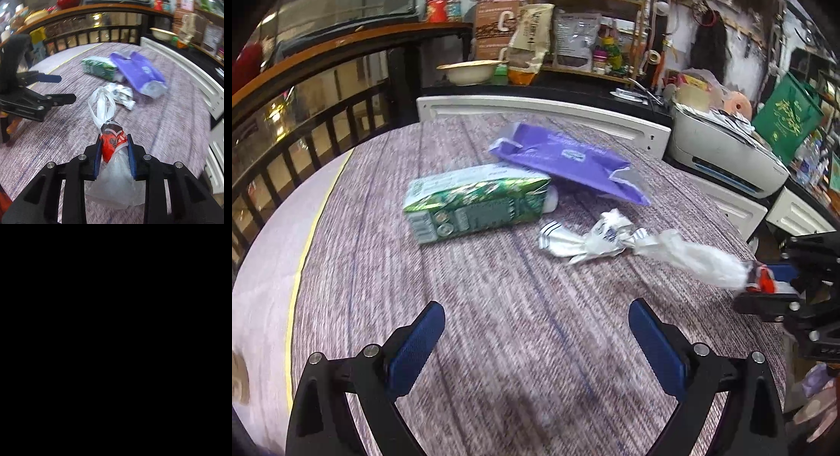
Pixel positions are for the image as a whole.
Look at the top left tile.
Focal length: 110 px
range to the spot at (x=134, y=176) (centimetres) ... 6.4
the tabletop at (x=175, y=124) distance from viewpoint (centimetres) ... 18.2
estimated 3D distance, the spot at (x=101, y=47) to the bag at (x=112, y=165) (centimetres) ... 55.7
